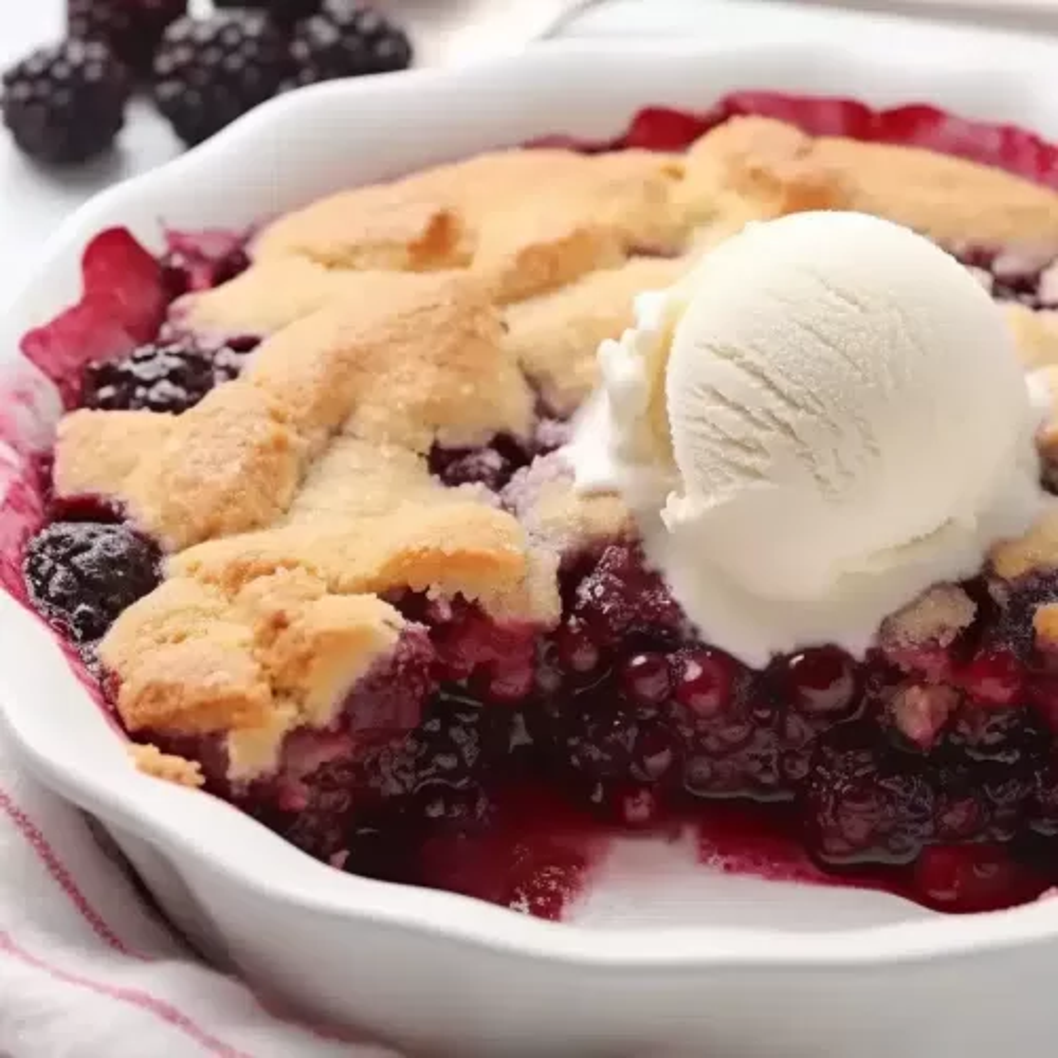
is the baked crust piece seen at [166, 767] more distant from the lens than the cooked blackberry seen at [159, 377]
no
How far off is the cooked blackberry seen at [159, 377] from the baked crust piece seen at [166, 767]?
80 millimeters
Of the two, the scoop of vanilla ice cream and the surface at [783, 89], which is closest to the camera?
the scoop of vanilla ice cream
What is the Euclidean distance between the surface at [803, 881] and the scoop of vanilla ice cream seen at [815, 430]?
67 millimeters
From this vantage point, how far off is the surface at [803, 881]?
394 millimeters
dist the surface at [783, 89] to the surface at [843, 455]?
120 millimeters
What distance separates the surface at [843, 455] from the camera?
381 millimeters
